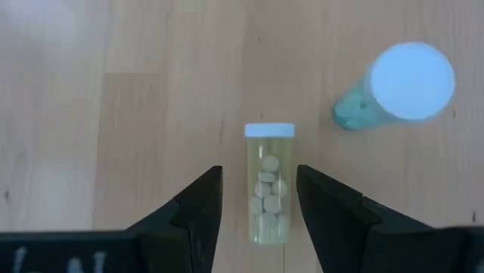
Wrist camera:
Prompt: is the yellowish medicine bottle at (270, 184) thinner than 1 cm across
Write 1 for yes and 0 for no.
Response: 0

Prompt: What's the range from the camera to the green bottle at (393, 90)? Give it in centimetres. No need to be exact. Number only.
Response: 8

